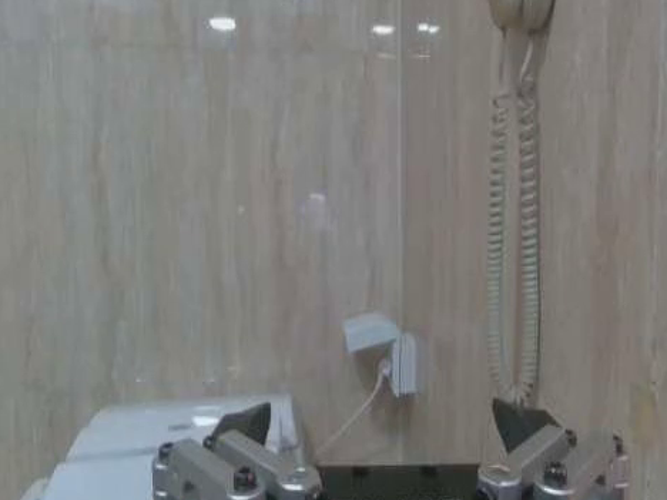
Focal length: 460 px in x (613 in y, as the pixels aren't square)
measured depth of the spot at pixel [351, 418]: 105.5 centimeters.
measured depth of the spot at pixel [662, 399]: 29.5 centimeters.
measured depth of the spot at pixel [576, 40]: 39.7 centimeters.
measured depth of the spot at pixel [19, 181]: 99.9 centimeters.
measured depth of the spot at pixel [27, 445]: 100.7 centimeters.
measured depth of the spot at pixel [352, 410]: 105.5 centimeters.
